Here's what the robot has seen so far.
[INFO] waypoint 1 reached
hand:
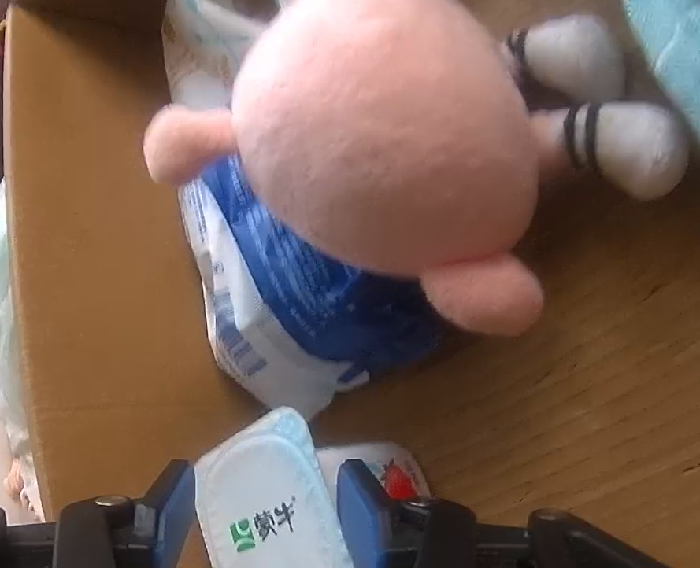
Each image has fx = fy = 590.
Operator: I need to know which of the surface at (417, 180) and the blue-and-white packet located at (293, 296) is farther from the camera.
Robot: The blue-and-white packet located at (293, 296).
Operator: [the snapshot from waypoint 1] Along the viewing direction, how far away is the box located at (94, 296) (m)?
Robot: 0.206 meters.
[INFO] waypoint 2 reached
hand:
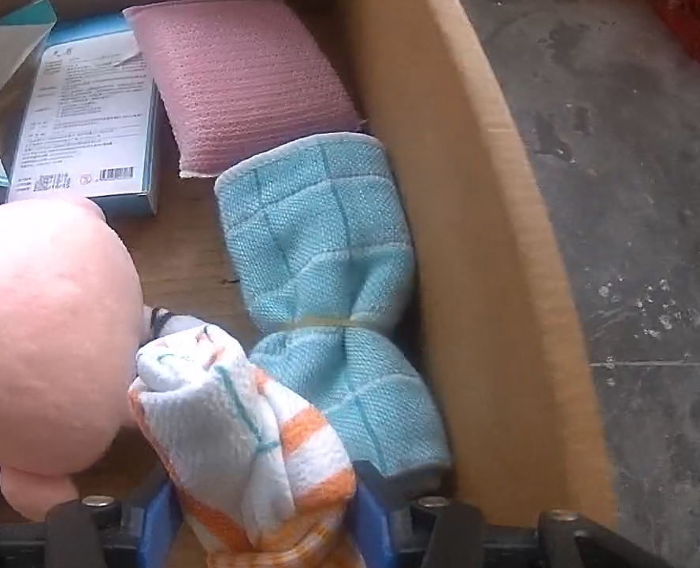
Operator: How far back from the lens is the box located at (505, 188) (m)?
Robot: 0.148 meters.
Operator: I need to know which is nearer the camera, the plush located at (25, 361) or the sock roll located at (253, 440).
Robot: The sock roll.
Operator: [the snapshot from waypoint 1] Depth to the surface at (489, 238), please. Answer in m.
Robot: 0.149 meters.
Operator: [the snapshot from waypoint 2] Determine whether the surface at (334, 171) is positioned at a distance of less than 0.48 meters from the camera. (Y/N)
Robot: Y.
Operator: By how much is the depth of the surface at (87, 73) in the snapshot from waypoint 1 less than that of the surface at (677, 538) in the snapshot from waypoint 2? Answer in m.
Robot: 0.390 meters.
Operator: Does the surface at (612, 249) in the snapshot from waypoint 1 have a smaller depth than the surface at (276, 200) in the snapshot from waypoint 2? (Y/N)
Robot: Y.
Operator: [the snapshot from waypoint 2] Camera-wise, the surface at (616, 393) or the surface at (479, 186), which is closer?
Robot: The surface at (479, 186).
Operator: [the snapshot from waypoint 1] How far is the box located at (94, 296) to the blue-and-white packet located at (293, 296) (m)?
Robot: 0.078 meters.
